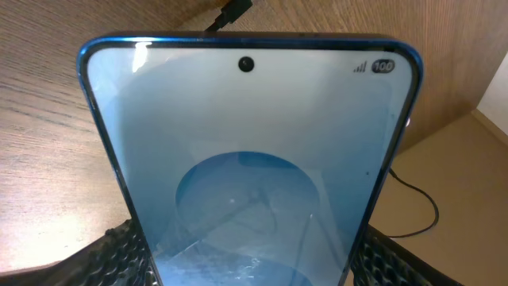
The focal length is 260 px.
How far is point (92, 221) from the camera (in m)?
0.32
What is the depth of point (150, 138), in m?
0.07
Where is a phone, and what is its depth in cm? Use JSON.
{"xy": [251, 120], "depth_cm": 6.2}
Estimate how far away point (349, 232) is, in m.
0.08
